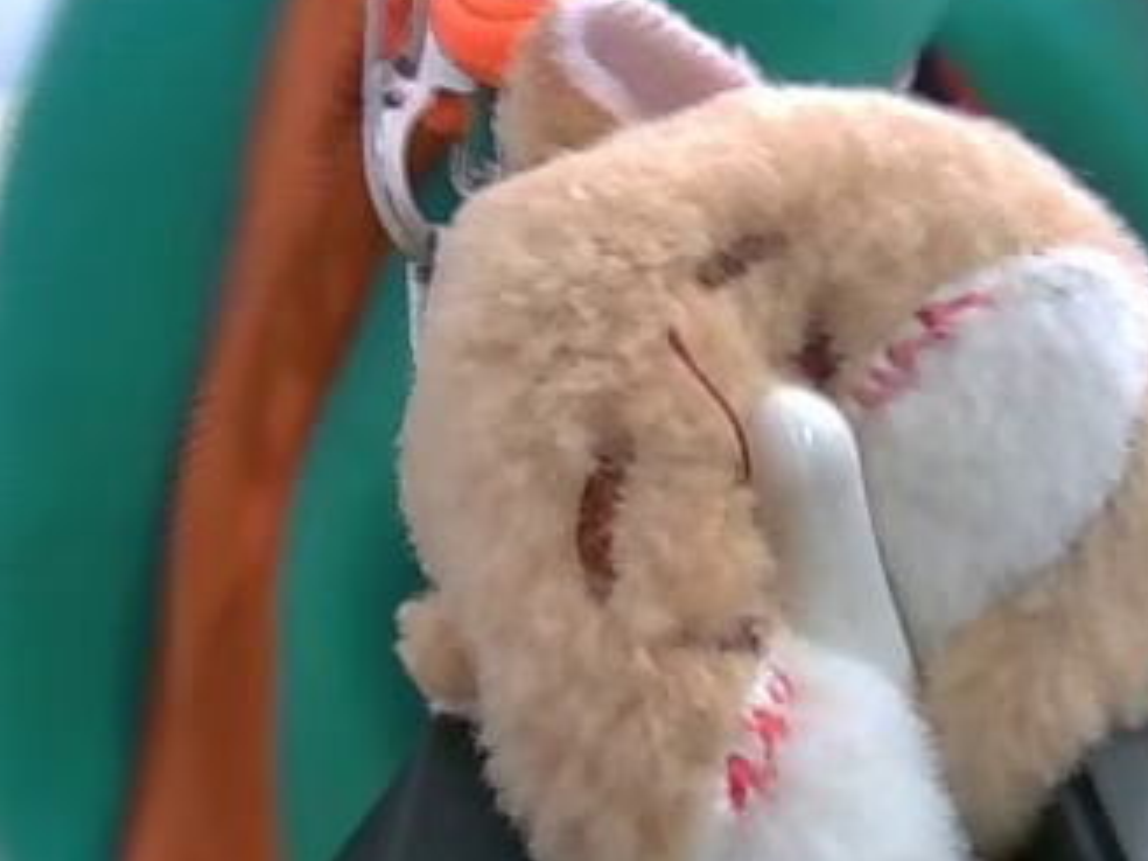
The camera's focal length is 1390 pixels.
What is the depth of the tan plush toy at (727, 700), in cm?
7.6
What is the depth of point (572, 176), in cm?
7.6
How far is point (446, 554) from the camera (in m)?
0.074
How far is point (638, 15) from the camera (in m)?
0.093
